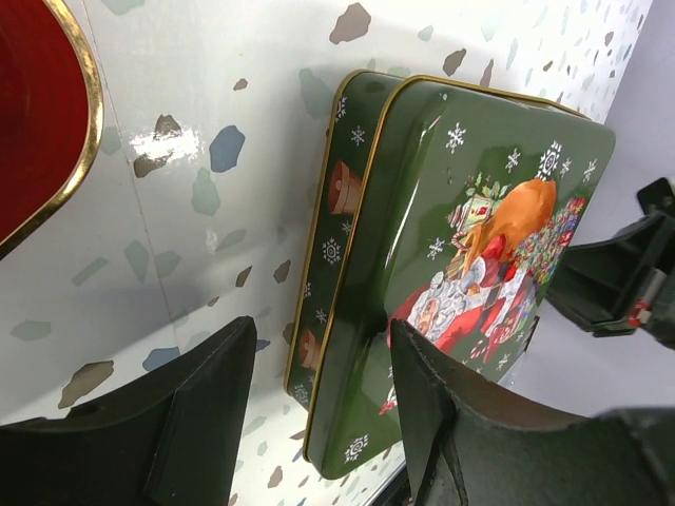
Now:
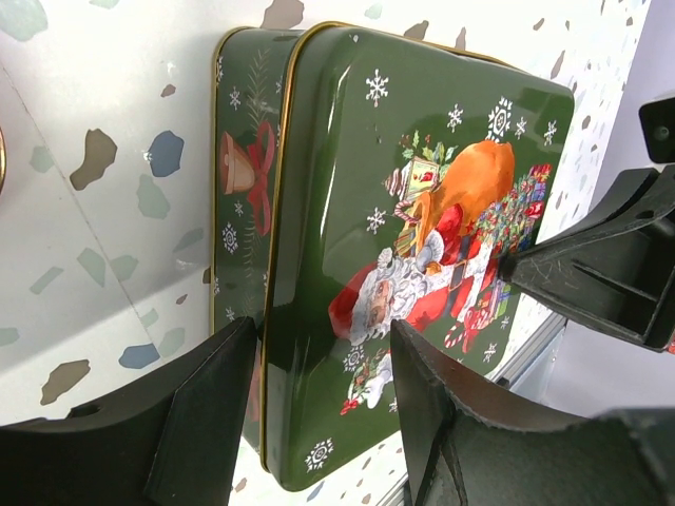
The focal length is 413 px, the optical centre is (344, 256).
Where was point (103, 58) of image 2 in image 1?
[189, 43]
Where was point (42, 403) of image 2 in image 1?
[60, 406]
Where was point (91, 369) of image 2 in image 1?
[114, 371]
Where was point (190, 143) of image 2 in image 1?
[251, 141]
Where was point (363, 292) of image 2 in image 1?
[415, 309]
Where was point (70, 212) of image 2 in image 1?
[126, 200]
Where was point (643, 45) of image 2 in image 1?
[618, 97]
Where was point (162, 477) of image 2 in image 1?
on the gripper
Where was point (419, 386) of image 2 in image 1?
on the gripper
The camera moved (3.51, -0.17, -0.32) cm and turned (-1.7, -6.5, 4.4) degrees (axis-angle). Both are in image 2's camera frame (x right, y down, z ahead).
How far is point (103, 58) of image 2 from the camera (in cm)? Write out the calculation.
Match in image 1: (189, 43)
Lens distortion: small
With the camera's turn undone = (189, 43) rotated by (1.7, 6.5, -4.4) degrees = (223, 46)
Disparity in x = 223 − 103 = 120 px
Pixels from centre = 223 − 344 = -121 px
Depth = (focal length × move right − pixels from centre × move ahead) / disparity = (413 × 3.51 − (-121) × (-0.32)) / 120 = (1449.63 − 38.72) / 120 = 1410.91 / 120 = 11.8 cm
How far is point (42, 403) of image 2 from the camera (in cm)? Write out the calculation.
Match in image 1: (60, 406)
Lens distortion: small
With the camera's turn undone = (60, 406) rotated by (1.7, 6.5, -4.4) degrees = (137, 401)
Disparity in x = 137 − 42 = 95 px
Pixels from centre = 137 − 344 = -207 px
Depth = (focal length × move right − pixels from centre × move ahead) / disparity = (413 × 3.51 − (-207) × (-0.32)) / 95 = (1449.63 − 66.24) / 95 = 1383.39 / 95 = 14.6 cm
